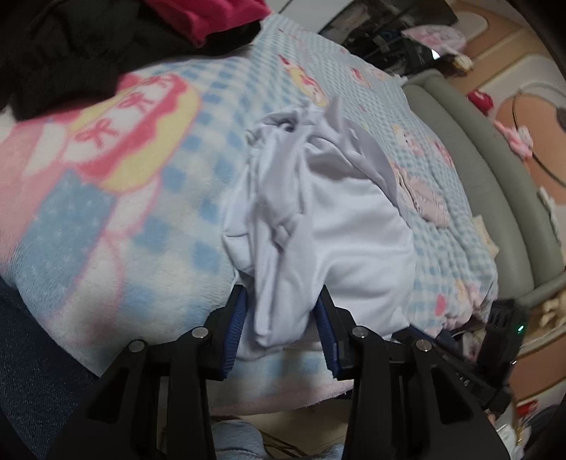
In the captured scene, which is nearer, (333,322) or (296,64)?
(333,322)

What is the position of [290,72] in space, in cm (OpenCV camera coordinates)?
(2.2, -27.0, 28.7)

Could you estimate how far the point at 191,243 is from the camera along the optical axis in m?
0.09

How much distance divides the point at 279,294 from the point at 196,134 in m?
0.10

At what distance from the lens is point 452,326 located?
0.33 meters

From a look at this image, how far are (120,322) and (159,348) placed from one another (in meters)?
0.02

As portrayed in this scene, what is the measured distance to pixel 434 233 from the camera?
14.34 inches

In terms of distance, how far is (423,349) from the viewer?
6.0 centimetres

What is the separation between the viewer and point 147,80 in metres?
0.11

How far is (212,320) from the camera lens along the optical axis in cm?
8.5

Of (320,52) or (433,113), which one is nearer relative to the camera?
(320,52)

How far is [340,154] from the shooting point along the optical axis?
5.13 inches

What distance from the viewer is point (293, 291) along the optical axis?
0.332ft

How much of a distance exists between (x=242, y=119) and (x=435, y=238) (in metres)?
0.41

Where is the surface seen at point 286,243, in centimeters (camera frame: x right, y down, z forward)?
(0.5, 0.4, 10.9)

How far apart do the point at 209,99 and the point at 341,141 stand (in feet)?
0.33

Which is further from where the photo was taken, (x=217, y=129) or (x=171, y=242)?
(x=217, y=129)

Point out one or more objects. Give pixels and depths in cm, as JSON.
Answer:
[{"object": "blue-checked blanket", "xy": [142, 212], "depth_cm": 7.9}, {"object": "white garment", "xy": [336, 230], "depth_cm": 13.0}]
